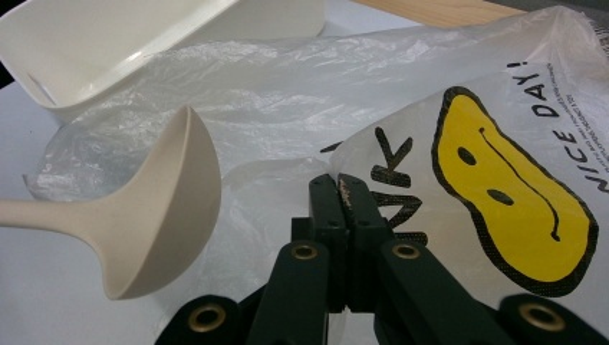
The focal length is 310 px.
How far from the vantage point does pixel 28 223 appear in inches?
5.62

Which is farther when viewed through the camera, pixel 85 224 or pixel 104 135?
pixel 104 135

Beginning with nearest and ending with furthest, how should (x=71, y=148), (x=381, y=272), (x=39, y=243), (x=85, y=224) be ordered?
(x=381, y=272)
(x=85, y=224)
(x=71, y=148)
(x=39, y=243)

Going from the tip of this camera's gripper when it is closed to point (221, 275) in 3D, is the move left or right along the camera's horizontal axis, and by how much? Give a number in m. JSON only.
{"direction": "left", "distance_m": 0.069}

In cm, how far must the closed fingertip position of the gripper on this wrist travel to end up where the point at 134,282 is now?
8.6

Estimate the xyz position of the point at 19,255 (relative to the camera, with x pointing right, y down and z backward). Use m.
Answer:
(-0.239, 0.070, -0.261)

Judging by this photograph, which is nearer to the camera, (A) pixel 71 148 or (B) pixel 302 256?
(B) pixel 302 256

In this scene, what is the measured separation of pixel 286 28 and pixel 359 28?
0.302 feet

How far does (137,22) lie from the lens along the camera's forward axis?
1.216 feet

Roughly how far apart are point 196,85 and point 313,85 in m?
0.085

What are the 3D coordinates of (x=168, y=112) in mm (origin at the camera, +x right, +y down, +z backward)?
(-95, -42, -219)

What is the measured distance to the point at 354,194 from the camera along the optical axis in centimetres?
9.6

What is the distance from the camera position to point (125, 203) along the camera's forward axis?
0.152 metres

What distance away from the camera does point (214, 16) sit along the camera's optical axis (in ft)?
0.741

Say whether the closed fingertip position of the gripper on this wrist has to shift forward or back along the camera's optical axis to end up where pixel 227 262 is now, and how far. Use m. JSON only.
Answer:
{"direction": "forward", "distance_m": 0.119}

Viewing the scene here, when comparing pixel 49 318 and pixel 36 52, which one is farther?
pixel 36 52

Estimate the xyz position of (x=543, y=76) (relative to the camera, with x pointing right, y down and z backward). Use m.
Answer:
(0.209, -0.083, -0.270)

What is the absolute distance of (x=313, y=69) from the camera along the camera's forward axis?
0.235 metres

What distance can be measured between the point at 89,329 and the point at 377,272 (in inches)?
9.25

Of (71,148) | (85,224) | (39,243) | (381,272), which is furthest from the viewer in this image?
(39,243)

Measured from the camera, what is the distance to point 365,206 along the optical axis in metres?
0.089

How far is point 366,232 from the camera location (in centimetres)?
7.8

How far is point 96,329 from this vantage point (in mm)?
216

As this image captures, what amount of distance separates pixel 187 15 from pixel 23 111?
22.8 cm

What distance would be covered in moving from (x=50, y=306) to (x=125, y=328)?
0.069m

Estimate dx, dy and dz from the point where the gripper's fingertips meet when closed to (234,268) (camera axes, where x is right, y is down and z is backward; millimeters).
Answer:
(-59, 64, -116)

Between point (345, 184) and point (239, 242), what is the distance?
0.150 meters
